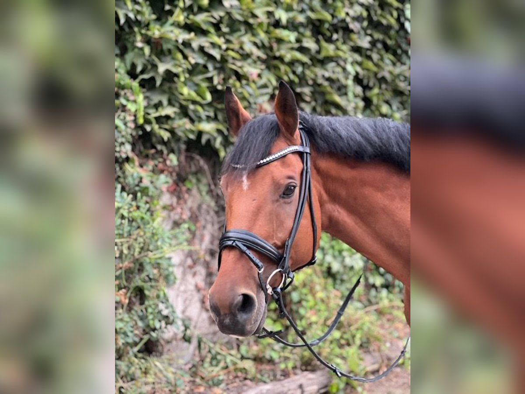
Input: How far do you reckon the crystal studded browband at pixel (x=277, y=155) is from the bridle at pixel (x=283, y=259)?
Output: Around 0.9 ft.
